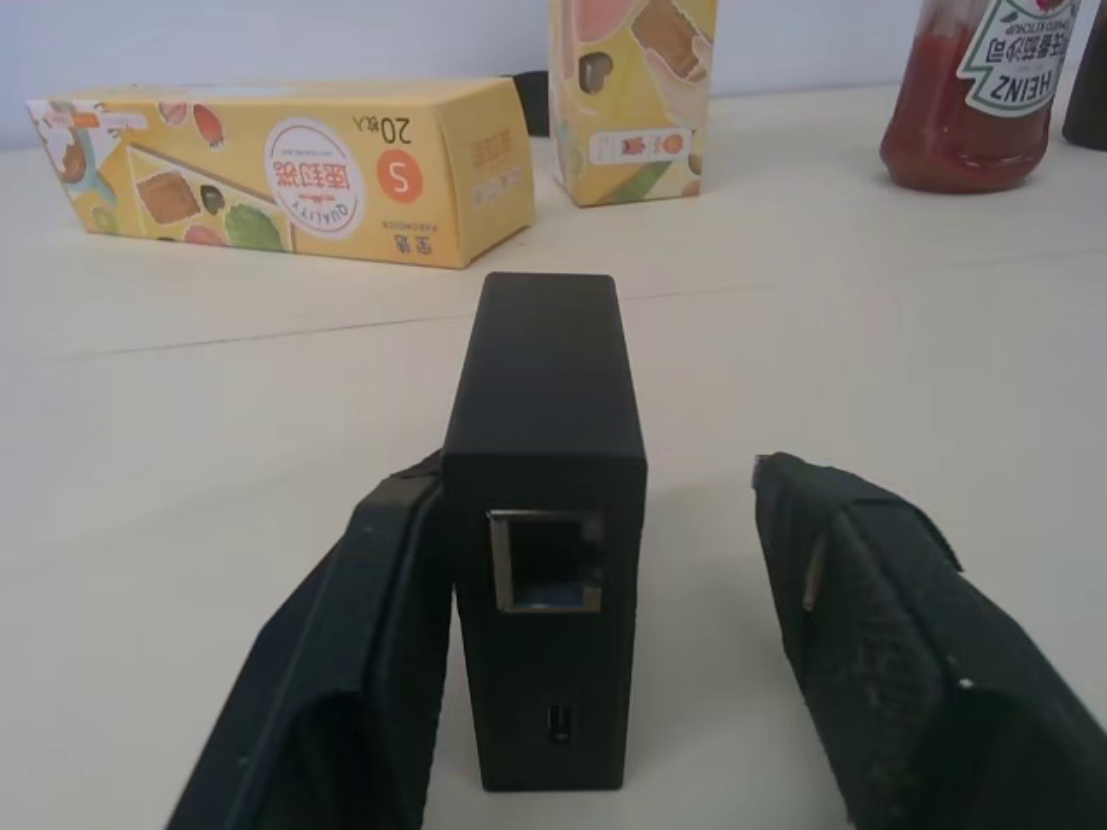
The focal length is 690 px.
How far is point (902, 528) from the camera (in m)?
0.071
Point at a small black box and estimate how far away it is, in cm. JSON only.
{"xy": [543, 457], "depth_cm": 7.3}
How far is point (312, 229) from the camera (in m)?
0.297
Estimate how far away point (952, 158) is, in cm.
32.1
